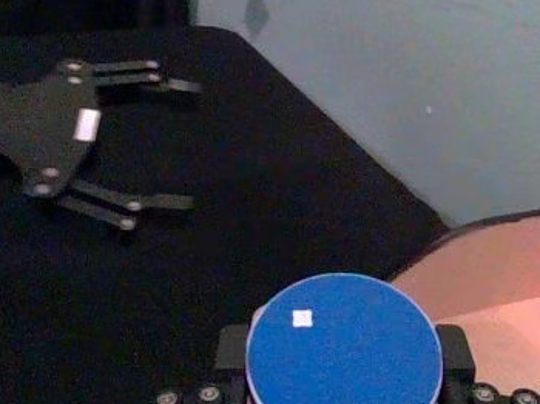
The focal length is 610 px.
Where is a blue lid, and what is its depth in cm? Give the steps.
Position in the image: (343, 352)
Opposite edges: (247, 361), (442, 361)
Apparent span = 442 - 247 = 195 px
True span ≈ 4.5 cm
Distance = focal length · true span / apparent span = 610 · 4.5 / 195 = 14.1 cm
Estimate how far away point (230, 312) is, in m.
0.40
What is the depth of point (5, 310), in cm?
37.3
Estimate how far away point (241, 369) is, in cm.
14.2
